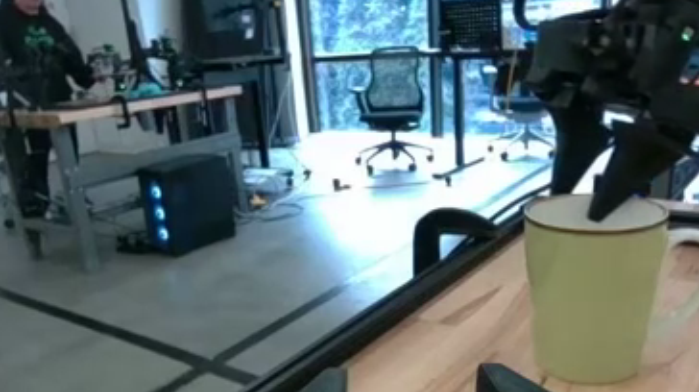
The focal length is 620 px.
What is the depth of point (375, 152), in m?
5.111
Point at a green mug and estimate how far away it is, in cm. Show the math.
Location: (590, 260)
Endpoints: (623, 206), (623, 379)
Size in pixels = 379 - 206 = 173 px
Actual size: about 12.2 cm
Distance = focal length * actual size / size in pixels = 620 * 12.2 / 173 = 43.7 cm
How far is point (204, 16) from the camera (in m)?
4.071
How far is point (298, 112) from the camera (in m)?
5.732
